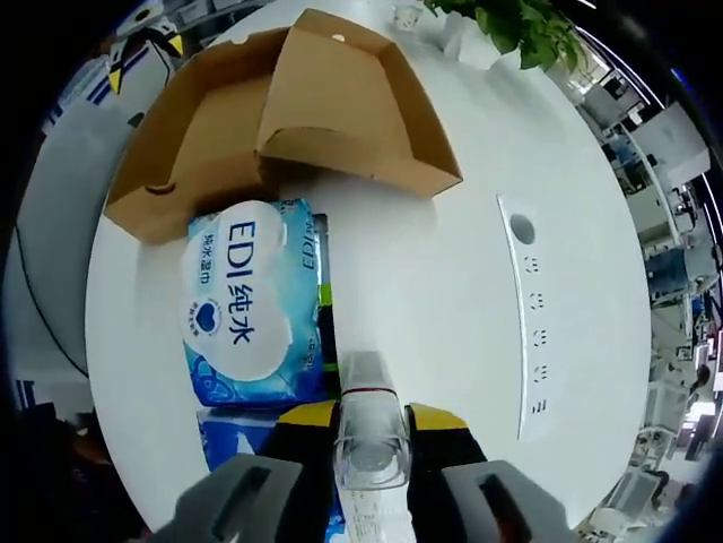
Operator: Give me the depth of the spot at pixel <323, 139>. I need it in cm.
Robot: Roughly 10.9 cm from the viewpoint.
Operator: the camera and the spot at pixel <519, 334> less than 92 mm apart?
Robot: no
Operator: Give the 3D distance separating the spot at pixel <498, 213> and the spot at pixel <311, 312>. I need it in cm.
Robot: Straight line: 22.8 cm.
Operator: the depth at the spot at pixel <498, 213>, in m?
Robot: About 0.236 m from the camera.
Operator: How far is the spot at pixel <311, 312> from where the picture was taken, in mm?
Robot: Roughly 154 mm from the viewpoint.
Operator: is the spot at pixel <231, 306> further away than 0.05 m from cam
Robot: yes
